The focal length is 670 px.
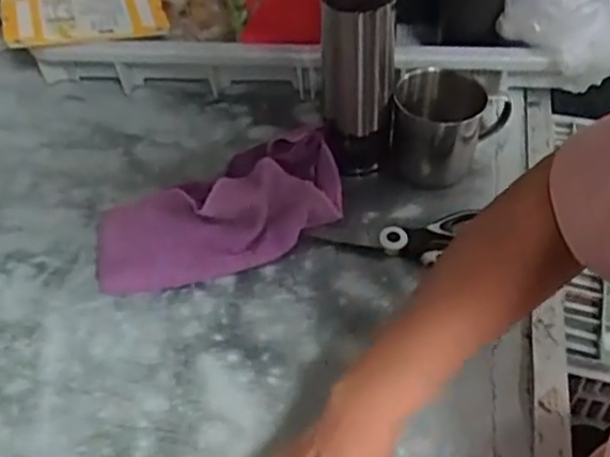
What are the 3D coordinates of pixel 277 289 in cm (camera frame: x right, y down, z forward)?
(-2.3, 5.2, 56.6)

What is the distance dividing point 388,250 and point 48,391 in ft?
0.961

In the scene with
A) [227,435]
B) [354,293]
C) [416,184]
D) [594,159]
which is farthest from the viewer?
[416,184]

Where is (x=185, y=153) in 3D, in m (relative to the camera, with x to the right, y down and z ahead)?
(-0.127, -0.080, 0.707)

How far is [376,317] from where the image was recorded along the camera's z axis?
0.531 m

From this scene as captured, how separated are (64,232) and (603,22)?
20.89 inches

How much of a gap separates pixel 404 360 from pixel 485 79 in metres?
0.372

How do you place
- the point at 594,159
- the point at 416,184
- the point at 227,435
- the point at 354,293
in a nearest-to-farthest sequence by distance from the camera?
1. the point at 594,159
2. the point at 227,435
3. the point at 354,293
4. the point at 416,184

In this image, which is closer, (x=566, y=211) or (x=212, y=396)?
(x=566, y=211)

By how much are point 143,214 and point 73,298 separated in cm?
9.4

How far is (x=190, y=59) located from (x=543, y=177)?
16.84 inches

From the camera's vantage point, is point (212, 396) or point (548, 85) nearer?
point (212, 396)

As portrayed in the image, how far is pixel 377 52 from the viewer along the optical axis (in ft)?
1.766

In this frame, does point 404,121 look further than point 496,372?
Yes

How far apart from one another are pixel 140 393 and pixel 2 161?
1.144ft

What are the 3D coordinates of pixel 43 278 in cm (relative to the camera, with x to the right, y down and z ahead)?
(-23.2, 4.4, 59.6)

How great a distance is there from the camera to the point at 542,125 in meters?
0.676

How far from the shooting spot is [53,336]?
54.5 centimetres

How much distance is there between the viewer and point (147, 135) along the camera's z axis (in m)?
0.731

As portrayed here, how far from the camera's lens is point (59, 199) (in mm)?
659

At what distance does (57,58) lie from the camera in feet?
2.532

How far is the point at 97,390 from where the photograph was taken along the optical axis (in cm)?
50.9

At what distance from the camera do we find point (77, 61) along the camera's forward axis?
0.769 m
